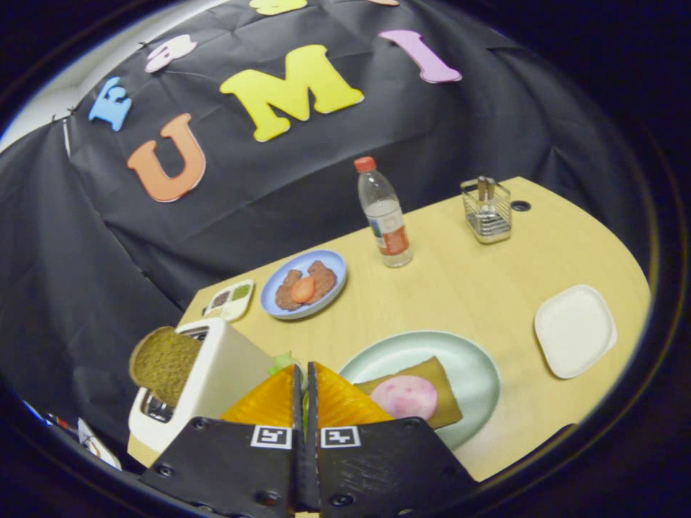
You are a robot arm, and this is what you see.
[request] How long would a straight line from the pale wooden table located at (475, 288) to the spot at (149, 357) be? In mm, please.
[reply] 450 millimeters
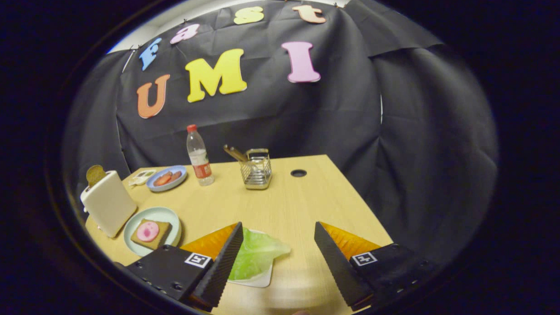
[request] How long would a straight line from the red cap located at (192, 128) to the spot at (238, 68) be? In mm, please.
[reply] 491 millimeters
